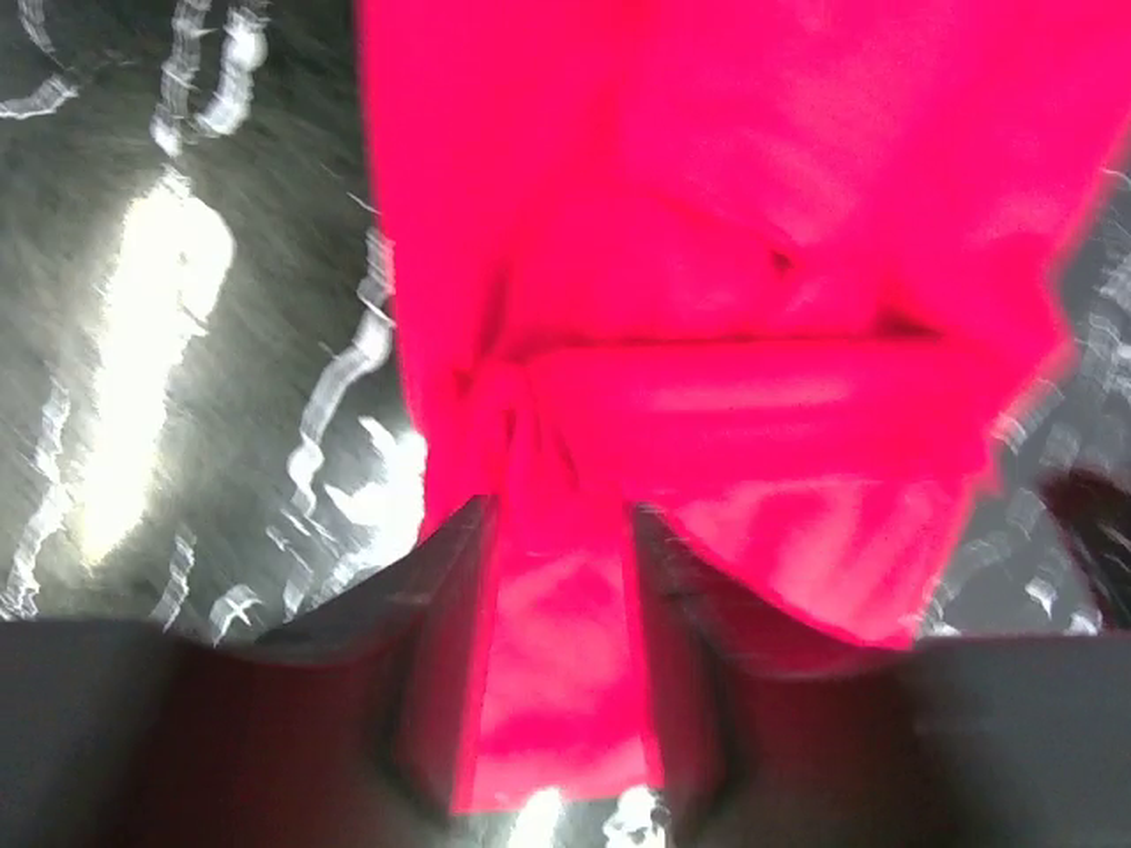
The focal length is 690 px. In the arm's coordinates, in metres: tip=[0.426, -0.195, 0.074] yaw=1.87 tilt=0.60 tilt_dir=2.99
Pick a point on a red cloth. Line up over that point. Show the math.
Red cloth: at (728, 248)
Spot straight below the gripper: (528, 470)
Gap right in the image ≈ 0.056 m
Gap up in the image ≈ 0.054 m
Image right, in the arm's axes = (cos(yaw), sin(yaw)) = (cos(1.87), sin(1.87)) = (-0.295, 0.956)
Image up, in the arm's axes = (-sin(yaw), cos(yaw)) = (-0.956, -0.295)
Move = gap right × image right + gap up × image up = 0.056 × (-0.295, 0.956) + 0.054 × (-0.956, -0.295) = (-0.068, 0.038) m
New position = tip + move = (0.426, -0.195) + (-0.068, 0.038) = (0.358, -0.157) m
Distance to move = √((-0.068)² + 0.038²) = 0.078 m
Lined up to begin with (within 0.02 m)? 0.078 ≥ 0.02, so no
